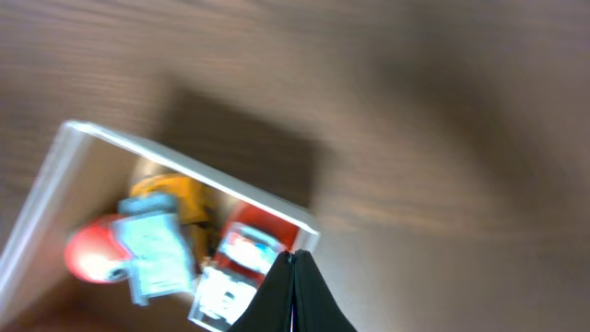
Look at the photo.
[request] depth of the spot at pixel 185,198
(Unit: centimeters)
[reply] about 26.1 centimetres
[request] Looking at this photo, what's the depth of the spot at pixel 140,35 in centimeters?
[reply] about 32.1 centimetres
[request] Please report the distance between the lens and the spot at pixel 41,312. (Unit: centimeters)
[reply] about 25.0 centimetres
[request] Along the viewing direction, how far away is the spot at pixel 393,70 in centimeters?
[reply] about 30.0 centimetres
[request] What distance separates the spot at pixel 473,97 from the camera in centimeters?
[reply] about 29.3 centimetres
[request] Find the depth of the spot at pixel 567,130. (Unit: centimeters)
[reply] about 28.4 centimetres
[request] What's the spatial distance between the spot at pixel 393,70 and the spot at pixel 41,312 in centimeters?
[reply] about 38.5 centimetres
